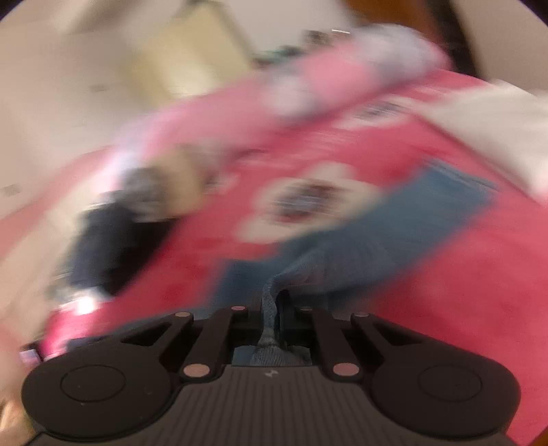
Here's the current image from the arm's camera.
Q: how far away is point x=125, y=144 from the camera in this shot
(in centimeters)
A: Close to 94.3 centimeters.
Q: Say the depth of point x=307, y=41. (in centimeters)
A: It's roughly 189.2 centimeters from the lens.
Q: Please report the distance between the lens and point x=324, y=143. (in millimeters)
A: Depth: 616 millimeters.
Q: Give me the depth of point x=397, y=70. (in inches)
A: Close to 24.0 inches.
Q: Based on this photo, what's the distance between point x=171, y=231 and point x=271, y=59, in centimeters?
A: Somewhere around 205.0 centimeters.
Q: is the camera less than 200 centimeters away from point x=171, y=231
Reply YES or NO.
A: YES.
